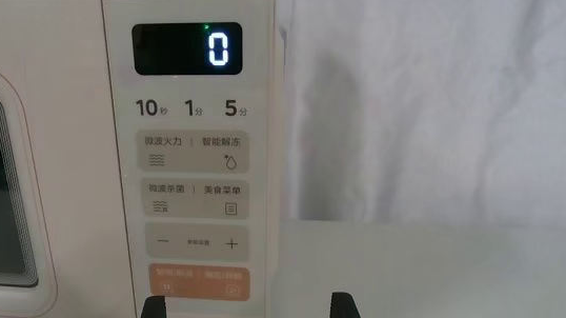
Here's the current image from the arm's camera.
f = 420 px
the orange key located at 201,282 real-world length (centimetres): 6
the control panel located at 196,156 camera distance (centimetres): 22
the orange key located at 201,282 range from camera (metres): 0.24
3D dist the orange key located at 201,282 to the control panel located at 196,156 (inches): 3
